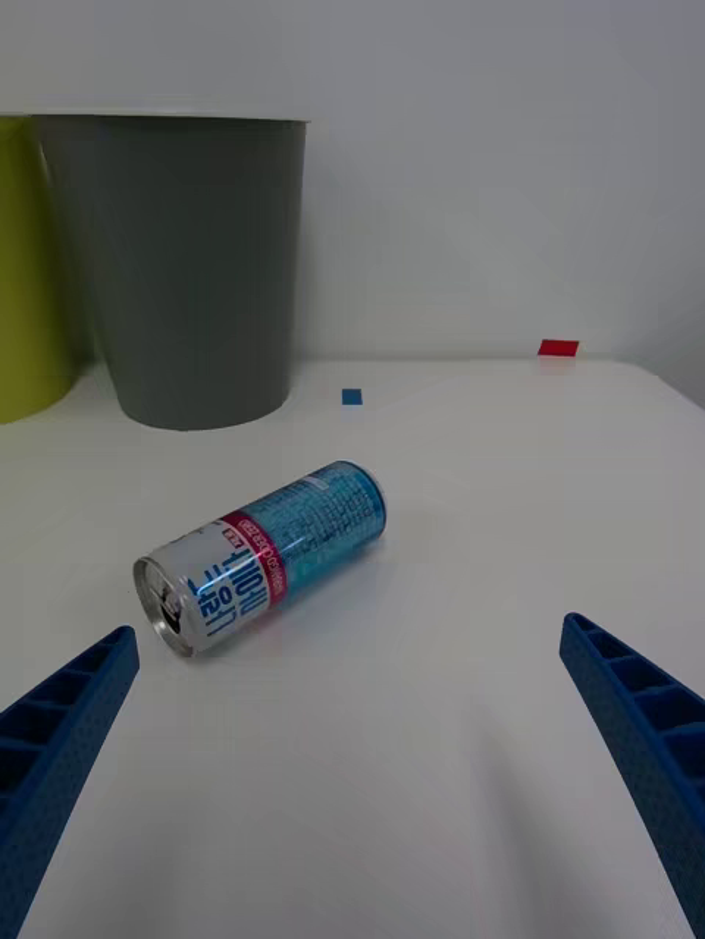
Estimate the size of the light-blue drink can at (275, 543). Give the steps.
True span ~ 13.9 cm
Endpoints: (149, 619), (376, 483)
Apparent span = sqrt((376 - 149)**2 + (619 - 483)**2) = 265 px
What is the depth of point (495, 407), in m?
0.541
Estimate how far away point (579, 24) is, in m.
0.493
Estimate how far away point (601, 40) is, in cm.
50.0
